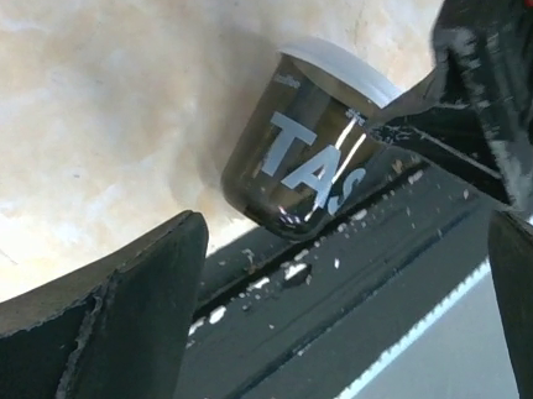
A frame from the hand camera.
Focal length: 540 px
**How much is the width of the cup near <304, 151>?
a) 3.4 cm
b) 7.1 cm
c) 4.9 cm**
b

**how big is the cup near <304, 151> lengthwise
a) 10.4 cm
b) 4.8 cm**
a

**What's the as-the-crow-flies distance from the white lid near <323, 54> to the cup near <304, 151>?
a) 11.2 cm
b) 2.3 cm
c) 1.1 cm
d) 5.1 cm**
d

